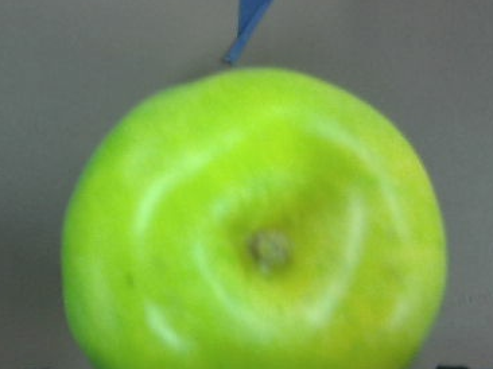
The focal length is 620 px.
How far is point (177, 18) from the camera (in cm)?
18.2
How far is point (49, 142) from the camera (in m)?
0.183
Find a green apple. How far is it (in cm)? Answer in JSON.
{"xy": [255, 243], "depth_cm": 13.6}
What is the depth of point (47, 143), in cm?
18.3
